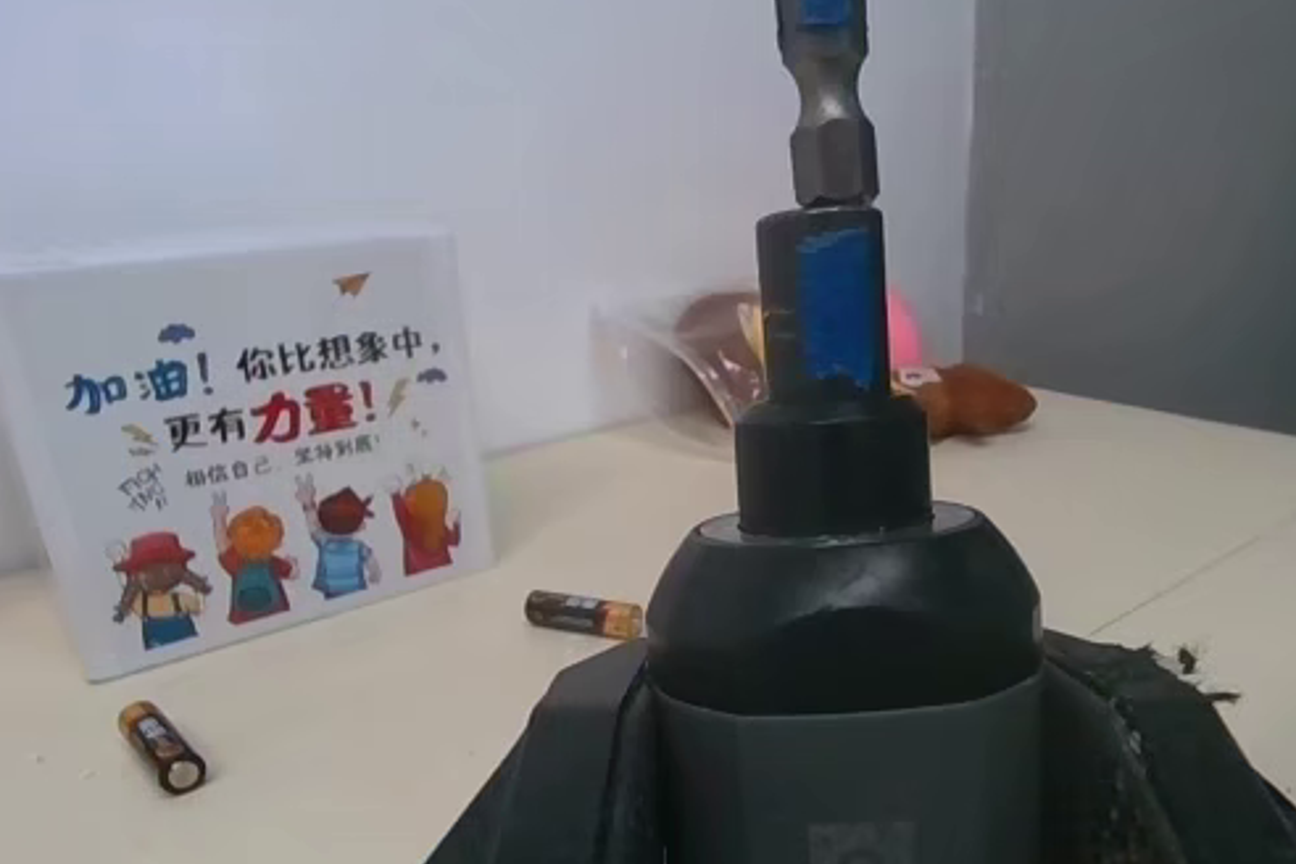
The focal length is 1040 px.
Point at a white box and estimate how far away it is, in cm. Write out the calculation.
Position in the image: (238, 438)
Opposite edges: (23, 474), (462, 341)
Span in pixels = √((462 - 23)² + (474 - 341)²) = 459 px
True span ≈ 17.0 cm
Depth = focal length × true span / span in pixels = 1040 × 17.0 / 459 = 38.5 cm
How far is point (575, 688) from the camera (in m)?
0.087
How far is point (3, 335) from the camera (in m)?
0.344
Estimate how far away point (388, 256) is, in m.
0.420
